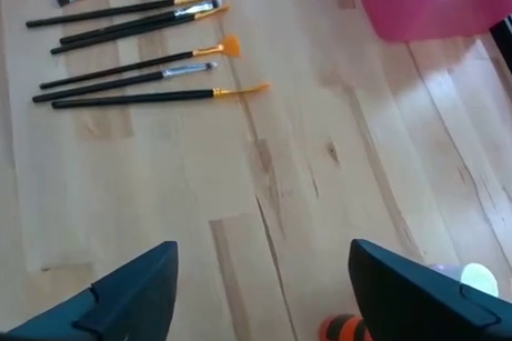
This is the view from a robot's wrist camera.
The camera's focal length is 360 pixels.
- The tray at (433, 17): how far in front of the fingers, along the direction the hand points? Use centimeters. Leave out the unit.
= 30.8
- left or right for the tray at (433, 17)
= right
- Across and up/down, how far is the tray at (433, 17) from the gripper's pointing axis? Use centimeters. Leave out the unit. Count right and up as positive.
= 18.7, 9.8
